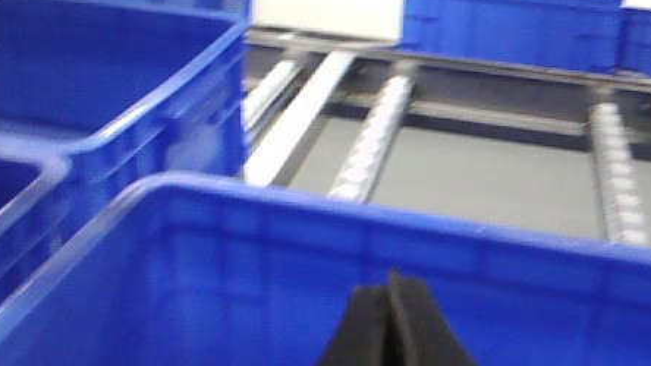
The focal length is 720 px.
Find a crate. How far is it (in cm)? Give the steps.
Position in the image: (453, 18)
Edges: (403, 13), (617, 35)
Apparent size = √((617 - 403)² + (35 - 13)²) = 215 px
True size ≈ 37.3 cm
Depth = focal length · true size / apparent size = 720 · 37.3 / 215 = 124.9 cm
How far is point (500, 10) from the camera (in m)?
1.256
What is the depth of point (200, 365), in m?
0.493
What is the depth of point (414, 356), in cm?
8.9
